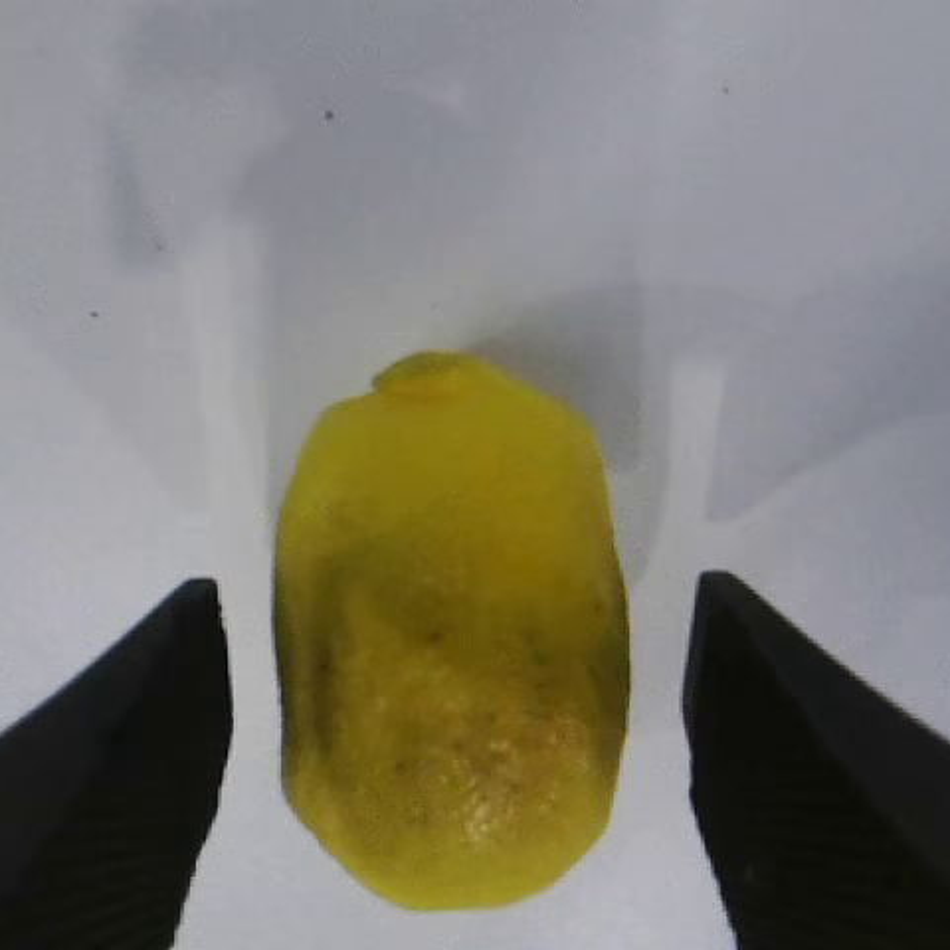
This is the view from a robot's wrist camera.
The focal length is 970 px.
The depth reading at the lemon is 9.8 cm.
